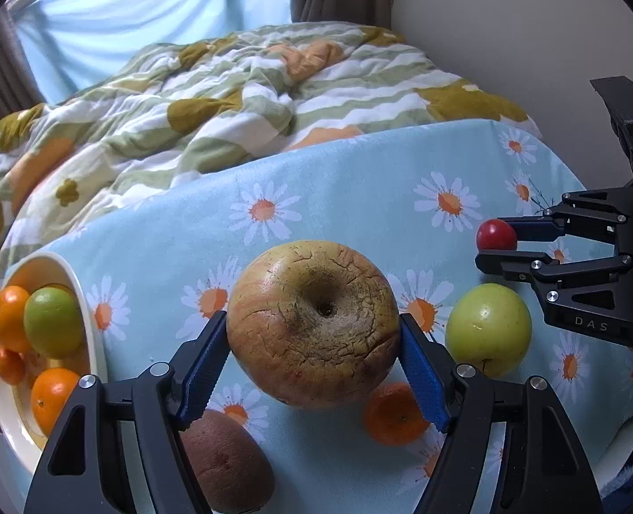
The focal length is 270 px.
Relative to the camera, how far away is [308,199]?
19.8 centimetres

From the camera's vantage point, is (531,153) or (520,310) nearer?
(520,310)

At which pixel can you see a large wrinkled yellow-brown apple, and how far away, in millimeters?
(314,324), 90 millimeters

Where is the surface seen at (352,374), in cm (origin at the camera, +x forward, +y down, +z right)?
(8.4, 3.9, 1.2)

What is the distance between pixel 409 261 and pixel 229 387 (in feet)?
0.459

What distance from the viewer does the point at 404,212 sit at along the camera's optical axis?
193mm

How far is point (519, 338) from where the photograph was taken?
107mm

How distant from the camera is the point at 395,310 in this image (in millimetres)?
102

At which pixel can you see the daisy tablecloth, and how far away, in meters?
(338, 196), 0.199 meters

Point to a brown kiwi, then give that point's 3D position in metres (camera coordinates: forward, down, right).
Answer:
[228, 461], at (0.097, 0.097, -0.041)

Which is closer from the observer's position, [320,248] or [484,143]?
[320,248]

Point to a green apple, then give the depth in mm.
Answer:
(489, 328), 112 mm

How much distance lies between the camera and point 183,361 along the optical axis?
0.077 meters

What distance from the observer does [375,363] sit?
8.8cm

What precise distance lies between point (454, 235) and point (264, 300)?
0.513 ft

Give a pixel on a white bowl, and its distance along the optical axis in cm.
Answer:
[90, 324], 12.0 cm

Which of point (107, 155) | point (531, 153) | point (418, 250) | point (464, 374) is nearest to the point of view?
point (464, 374)

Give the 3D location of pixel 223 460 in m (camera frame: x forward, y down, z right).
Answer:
(0.097, 0.097, -0.043)

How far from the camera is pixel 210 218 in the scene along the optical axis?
0.628 feet

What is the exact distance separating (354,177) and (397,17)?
118.6cm

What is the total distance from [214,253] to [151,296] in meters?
0.057

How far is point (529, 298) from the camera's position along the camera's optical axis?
0.530 ft
